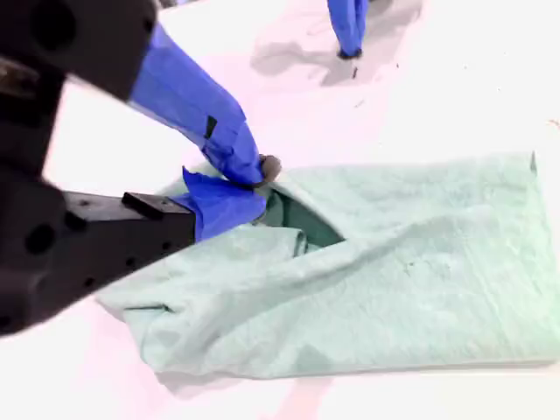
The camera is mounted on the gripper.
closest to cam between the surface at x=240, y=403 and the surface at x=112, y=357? the surface at x=240, y=403
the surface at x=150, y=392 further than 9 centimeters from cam yes
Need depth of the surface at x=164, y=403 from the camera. roughly 18.6 centimeters
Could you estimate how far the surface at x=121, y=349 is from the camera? roughly 21.2 centimeters
